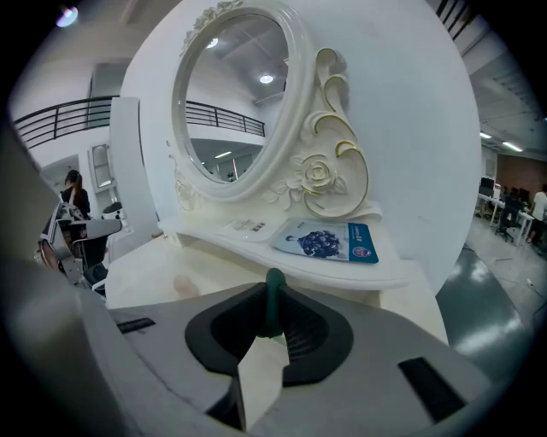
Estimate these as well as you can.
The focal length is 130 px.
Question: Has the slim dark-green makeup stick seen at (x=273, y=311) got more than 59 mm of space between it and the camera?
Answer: yep

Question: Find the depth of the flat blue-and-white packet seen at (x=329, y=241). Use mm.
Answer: 179 mm

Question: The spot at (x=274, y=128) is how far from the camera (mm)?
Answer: 205 mm

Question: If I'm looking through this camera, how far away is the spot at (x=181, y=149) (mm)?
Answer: 376 mm

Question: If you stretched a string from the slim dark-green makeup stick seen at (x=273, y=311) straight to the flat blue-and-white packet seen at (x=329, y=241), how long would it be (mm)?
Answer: 127 mm

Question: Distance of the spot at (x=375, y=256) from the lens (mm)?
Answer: 130 mm

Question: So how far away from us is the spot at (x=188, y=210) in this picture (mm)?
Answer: 479 mm

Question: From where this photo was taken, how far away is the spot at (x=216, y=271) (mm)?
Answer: 281 mm

